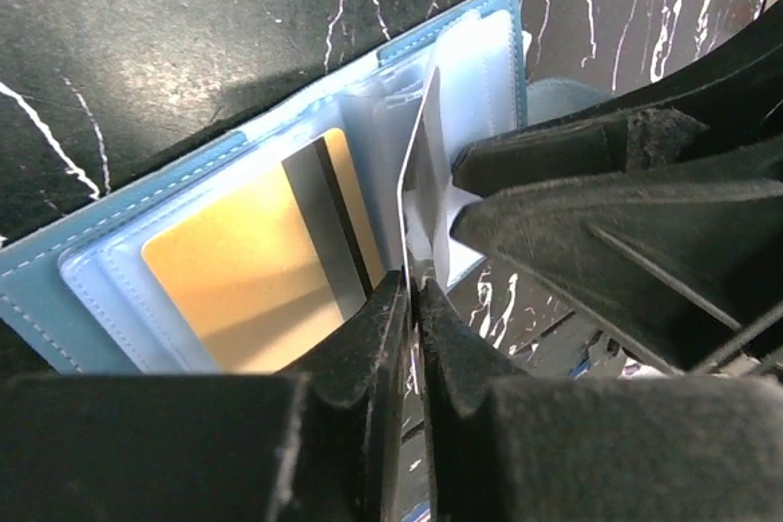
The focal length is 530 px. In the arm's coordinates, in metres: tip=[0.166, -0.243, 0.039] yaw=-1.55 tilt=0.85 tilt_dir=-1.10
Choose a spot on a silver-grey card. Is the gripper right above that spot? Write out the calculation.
Silver-grey card: at (426, 161)
Spot straight below the gripper: (380, 265)
Offset right in the picture ~ 0.010 m
Offset up in the picture ~ 0.034 m
Picture right, in the arm's axes = (cos(yaw), sin(yaw)) = (cos(-1.55), sin(-1.55)) = (0.021, -1.000)
Picture up, in the arm's axes = (-sin(yaw), cos(yaw)) = (1.000, 0.021)
Move = offset right * picture right + offset up * picture up = 0.010 * (0.021, -1.000) + 0.034 * (1.000, 0.021) = (0.034, -0.009) m
New position = tip + move = (0.166, -0.243) + (0.034, -0.009) = (0.200, -0.252) m
Length of the move = sqrt(0.034**2 + (-0.009)**2) = 0.035 m
Lined up (within 0.02 m)? 0.035 >= 0.02, so no
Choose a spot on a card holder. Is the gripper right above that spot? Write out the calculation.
Card holder: at (80, 283)
Spot straight below the gripper: (380, 265)
Offset right in the picture ~ -0.072 m
Offset up in the picture ~ 0.030 m (measured in the arm's xy plane; from this camera angle, the point appears below the landing spot)
Picture right, in the arm's axes = (cos(yaw), sin(yaw)) = (cos(-1.55), sin(-1.55)) = (0.021, -1.000)
Picture up, in the arm's axes = (-sin(yaw), cos(yaw)) = (1.000, 0.021)
Move = offset right * picture right + offset up * picture up = -0.072 * (0.021, -1.000) + 0.030 * (1.000, 0.021) = (0.028, 0.073) m
New position = tip + move = (0.166, -0.243) + (0.028, 0.073) = (0.194, -0.170) m
Length of the move = sqrt(0.028**2 + 0.073**2) = 0.078 m
Lined up (within 0.02 m)? 0.078 >= 0.02, so no
